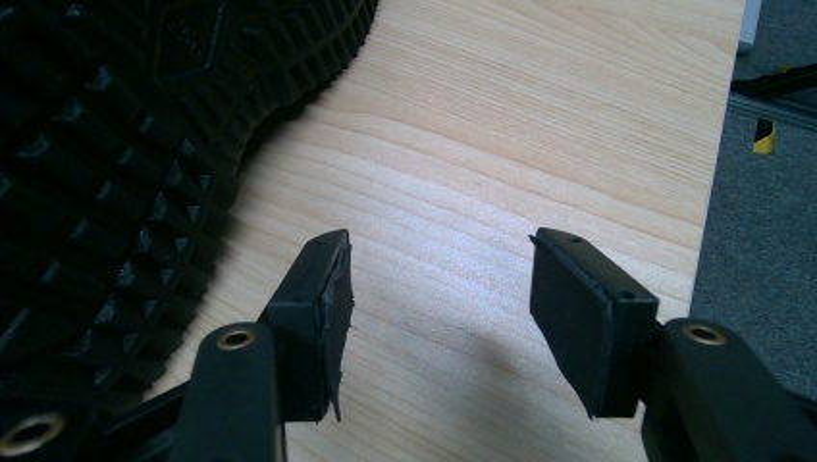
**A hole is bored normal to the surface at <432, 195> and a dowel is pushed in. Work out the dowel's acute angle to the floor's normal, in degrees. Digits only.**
0

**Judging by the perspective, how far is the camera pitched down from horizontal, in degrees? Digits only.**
61

